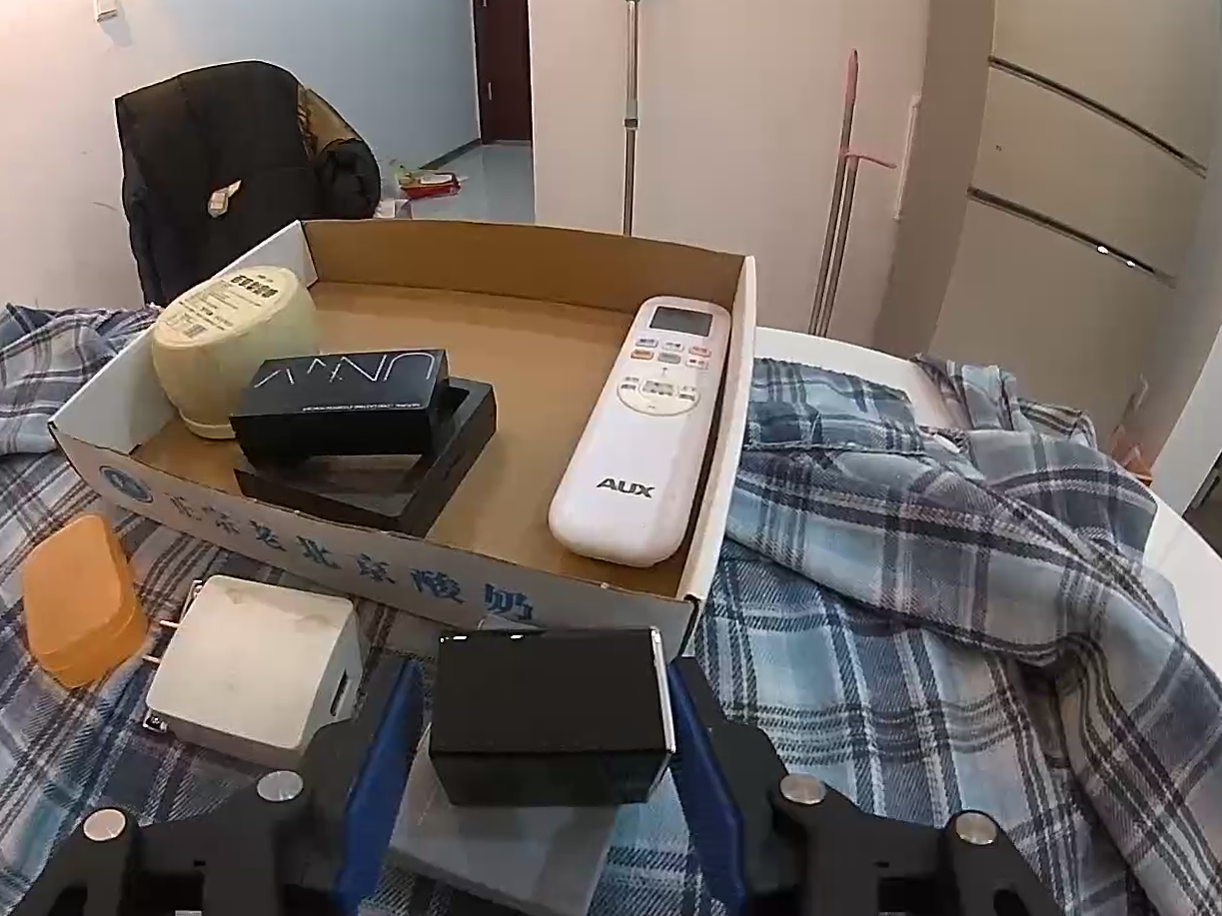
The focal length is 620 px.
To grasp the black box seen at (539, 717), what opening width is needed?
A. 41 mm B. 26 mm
A
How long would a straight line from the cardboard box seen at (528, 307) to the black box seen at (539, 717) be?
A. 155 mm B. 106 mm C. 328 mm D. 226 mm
D
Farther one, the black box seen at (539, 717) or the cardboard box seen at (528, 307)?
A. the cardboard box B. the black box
A
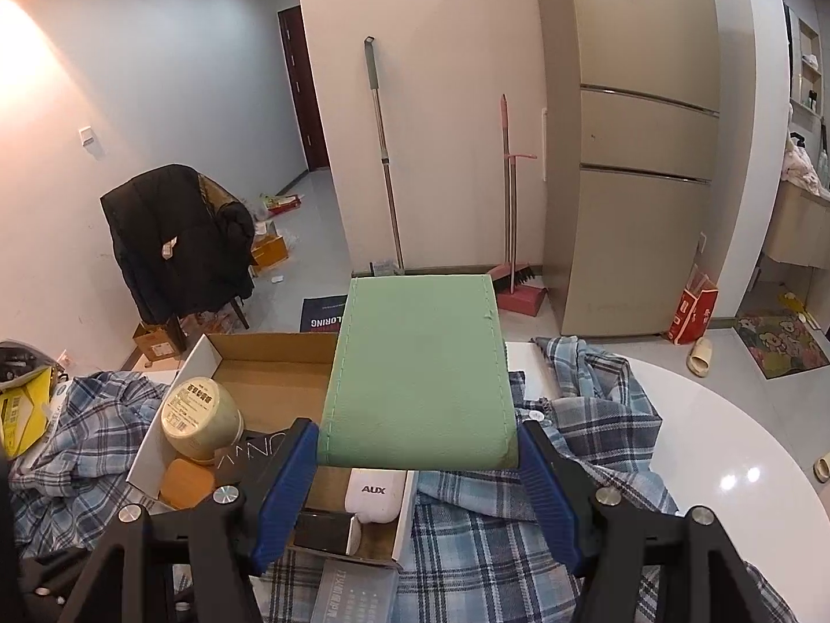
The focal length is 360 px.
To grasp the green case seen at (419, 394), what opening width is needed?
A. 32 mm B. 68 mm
B
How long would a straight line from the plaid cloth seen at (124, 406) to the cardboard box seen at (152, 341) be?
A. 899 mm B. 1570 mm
B
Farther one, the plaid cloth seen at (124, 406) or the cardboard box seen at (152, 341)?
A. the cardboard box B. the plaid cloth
A
